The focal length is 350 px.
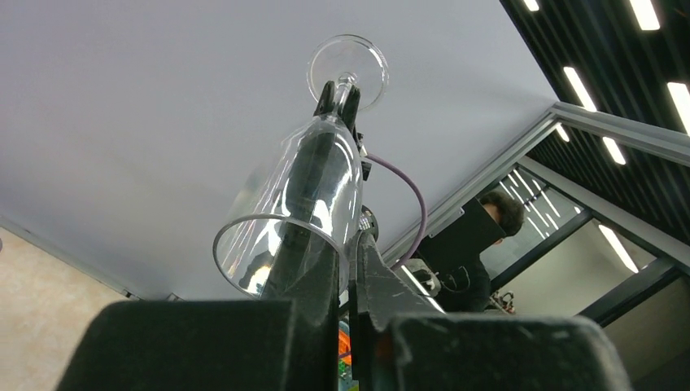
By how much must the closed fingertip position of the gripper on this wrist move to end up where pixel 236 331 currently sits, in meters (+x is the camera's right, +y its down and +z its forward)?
(-0.011, -0.007, -0.117)

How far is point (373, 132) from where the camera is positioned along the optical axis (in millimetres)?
719

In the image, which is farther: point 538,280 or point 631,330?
point 538,280

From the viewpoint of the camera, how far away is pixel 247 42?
0.628 m

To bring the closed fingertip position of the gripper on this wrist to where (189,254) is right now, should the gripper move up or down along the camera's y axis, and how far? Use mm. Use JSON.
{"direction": "down", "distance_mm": 114}

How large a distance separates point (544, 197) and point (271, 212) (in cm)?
534.9

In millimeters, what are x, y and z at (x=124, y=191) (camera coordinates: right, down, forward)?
(-463, -8, 715)

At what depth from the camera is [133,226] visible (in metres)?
0.747

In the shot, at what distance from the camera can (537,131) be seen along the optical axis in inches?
29.66

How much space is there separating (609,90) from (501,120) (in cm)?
256.5

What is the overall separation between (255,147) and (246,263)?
60.3 cm

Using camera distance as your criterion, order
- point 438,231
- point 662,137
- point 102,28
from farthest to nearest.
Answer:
point 438,231, point 102,28, point 662,137

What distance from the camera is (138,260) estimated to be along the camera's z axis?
2.562 feet

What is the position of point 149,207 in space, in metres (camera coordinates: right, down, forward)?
(-0.424, 0.025, 0.735)

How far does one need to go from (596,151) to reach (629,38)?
1.816 metres

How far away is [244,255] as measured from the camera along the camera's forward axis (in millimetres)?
142

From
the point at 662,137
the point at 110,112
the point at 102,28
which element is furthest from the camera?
the point at 110,112

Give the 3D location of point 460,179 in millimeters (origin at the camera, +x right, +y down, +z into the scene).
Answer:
(248, -36, 797)

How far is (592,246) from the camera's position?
4.241m

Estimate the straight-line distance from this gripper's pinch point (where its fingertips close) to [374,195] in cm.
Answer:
62.7

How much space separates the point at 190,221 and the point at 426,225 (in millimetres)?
529

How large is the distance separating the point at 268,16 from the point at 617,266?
4.819 metres

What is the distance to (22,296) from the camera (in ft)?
1.917

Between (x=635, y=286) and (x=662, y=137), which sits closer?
(x=662, y=137)

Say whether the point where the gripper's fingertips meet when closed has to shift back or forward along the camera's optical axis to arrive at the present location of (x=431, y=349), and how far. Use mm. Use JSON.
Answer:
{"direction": "back", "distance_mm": 118}

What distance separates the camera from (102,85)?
62.8 cm
